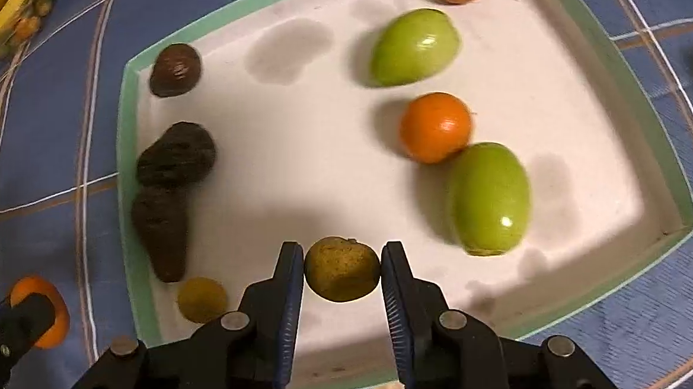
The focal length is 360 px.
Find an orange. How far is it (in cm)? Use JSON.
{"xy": [436, 119], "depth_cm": 15.6}
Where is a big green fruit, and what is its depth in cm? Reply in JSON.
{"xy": [489, 189], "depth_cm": 13.7}
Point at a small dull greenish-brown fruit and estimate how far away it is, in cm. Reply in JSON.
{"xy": [341, 269], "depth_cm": 11.5}
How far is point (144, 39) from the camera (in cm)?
26.9
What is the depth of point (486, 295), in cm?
15.5
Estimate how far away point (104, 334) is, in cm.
19.2
